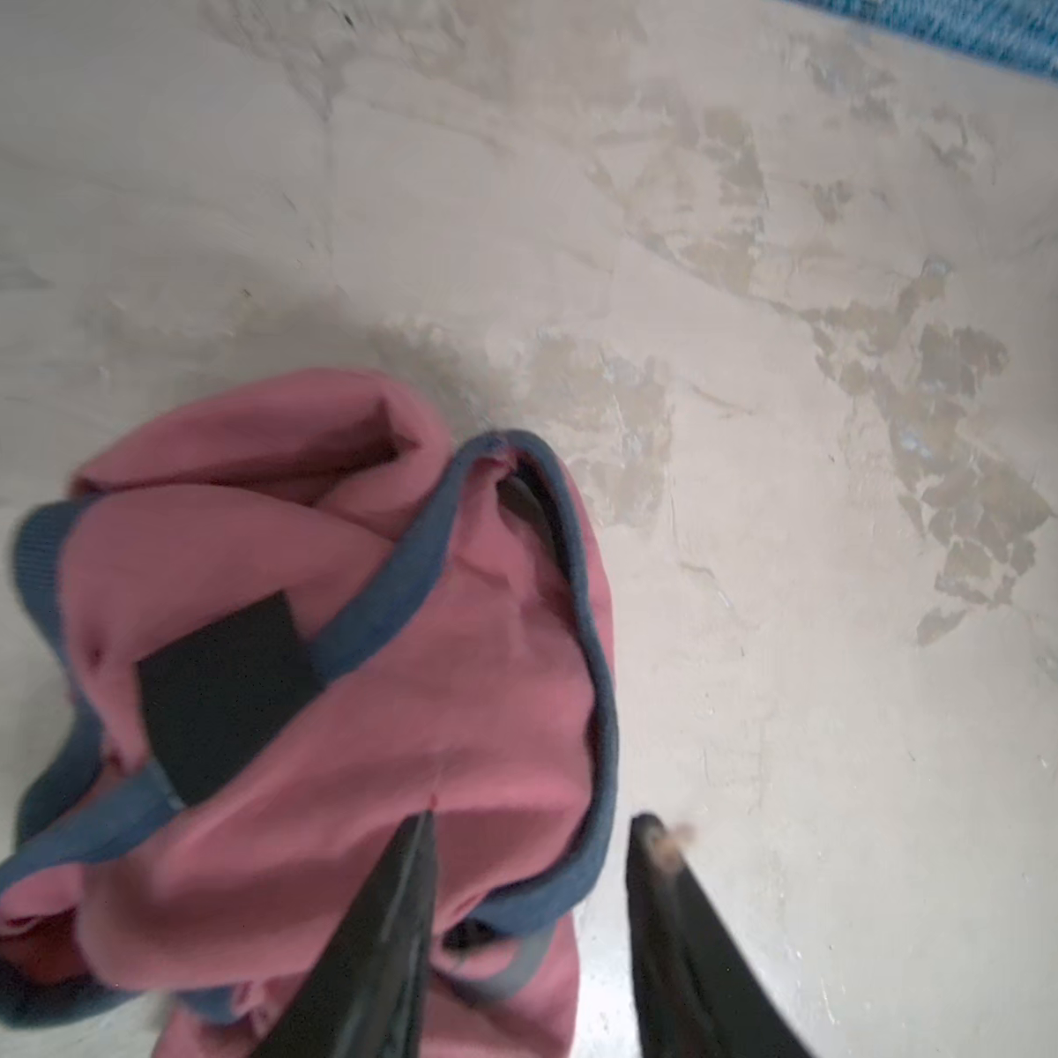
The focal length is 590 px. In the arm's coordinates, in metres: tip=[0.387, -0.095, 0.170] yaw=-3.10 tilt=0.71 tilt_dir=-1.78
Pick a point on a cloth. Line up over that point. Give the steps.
Cloth: at (407, 714)
Going straight down, the gripper lands at: (482, 789)
Offset right in the image ≈ -0.017 m
Offset up in the image ≈ 0.016 m
Image right, in the arm's axes = (cos(yaw), sin(yaw)) = (cos(-3.10), sin(-3.10)) = (-0.999, -0.042)
Image up, in the arm's axes = (-sin(yaw), cos(yaw)) = (0.042, -0.999)
Move = offset right × image right + offset up × image up = -0.017 × (-0.999, -0.042) + 0.016 × (0.042, -0.999) = (0.018, -0.015) m
New position = tip + move = (0.387, -0.095) + (0.018, -0.015) = (0.405, -0.110) m
Distance to move = √(0.018² + (-0.015)²) = 0.023 m
Lined up already (within 0.02 m)? 0.023 ≥ 0.02, so no
